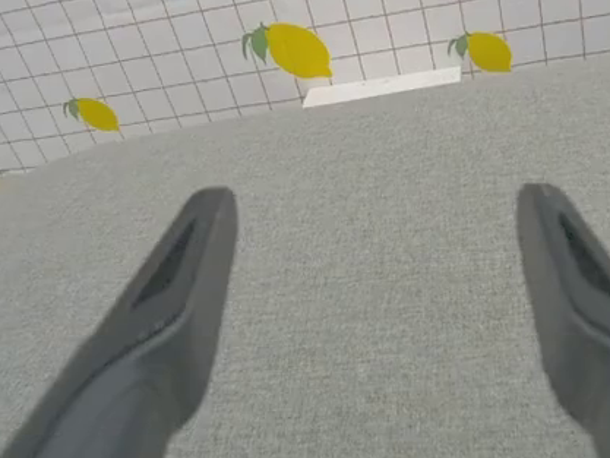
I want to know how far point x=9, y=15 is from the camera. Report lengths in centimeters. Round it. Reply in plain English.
The estimated depth of point x=9, y=15 from the camera is 105 centimeters.
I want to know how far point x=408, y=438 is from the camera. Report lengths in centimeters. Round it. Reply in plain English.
The estimated depth of point x=408, y=438 from the camera is 24 centimeters.
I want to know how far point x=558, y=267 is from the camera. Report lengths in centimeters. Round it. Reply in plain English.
The estimated depth of point x=558, y=267 from the camera is 11 centimeters.
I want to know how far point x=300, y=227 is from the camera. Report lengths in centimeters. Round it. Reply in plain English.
The estimated depth of point x=300, y=227 from the camera is 36 centimeters.
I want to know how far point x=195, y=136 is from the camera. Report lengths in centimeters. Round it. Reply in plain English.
The estimated depth of point x=195, y=136 from the camera is 50 centimeters.
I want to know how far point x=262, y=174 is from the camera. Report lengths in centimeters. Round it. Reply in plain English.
The estimated depth of point x=262, y=174 from the camera is 41 centimeters.
